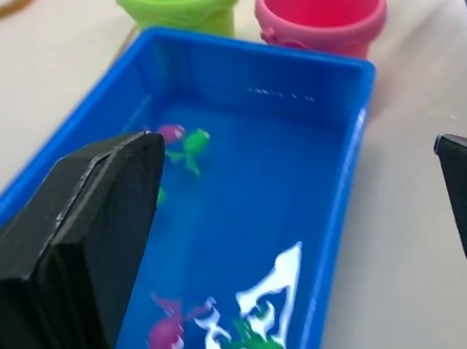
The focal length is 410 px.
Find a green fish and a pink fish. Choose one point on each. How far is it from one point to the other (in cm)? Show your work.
Green fish: pixel (196, 142), depth ≈ 33.1 cm
Pink fish: pixel (166, 335), depth ≈ 23.1 cm
Difference across the image ≈ 10.5 cm
Depth difference = 33.1 - 23.1 = 10.0 cm
Total distance = √(difference across the image² + depth difference²) = √(10.5² + 10.0²) = 14.5 cm
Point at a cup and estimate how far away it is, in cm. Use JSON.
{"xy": [193, 0], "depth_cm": 34.8}
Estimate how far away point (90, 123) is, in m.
0.28
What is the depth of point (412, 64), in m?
0.44
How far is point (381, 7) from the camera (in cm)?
34.1
